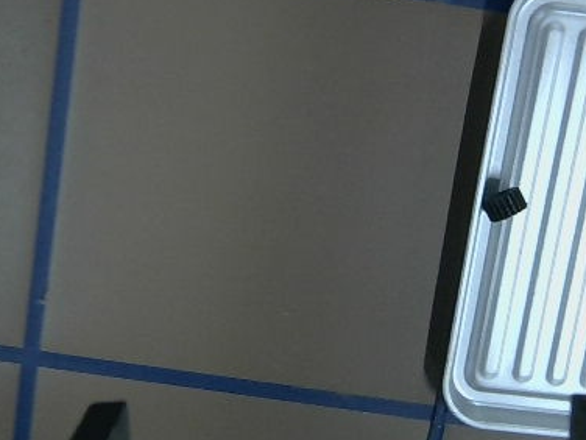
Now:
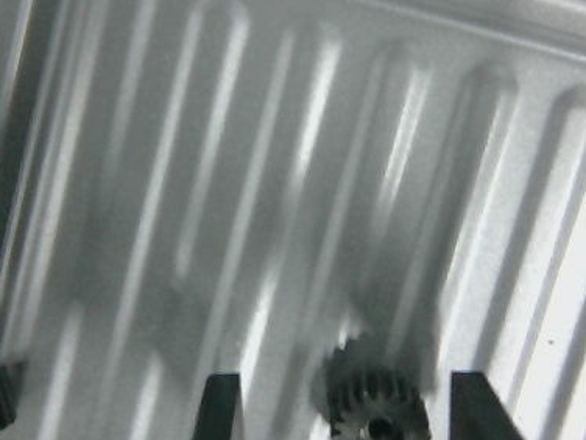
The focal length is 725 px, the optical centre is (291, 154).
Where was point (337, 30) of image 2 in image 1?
out of view
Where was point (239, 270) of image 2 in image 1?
out of view
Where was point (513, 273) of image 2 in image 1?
out of view
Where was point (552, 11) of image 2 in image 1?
out of view
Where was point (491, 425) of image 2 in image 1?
on the gripper
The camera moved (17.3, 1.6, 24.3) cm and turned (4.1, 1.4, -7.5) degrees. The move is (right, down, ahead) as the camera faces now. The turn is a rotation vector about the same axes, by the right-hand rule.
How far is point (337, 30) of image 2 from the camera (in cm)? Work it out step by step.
Same point in image 1: out of view, so can't triangulate
Depth ≈ 15.8 cm
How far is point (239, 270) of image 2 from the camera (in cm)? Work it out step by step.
Same point in image 1: out of view, so can't triangulate
Depth ≈ 16.4 cm
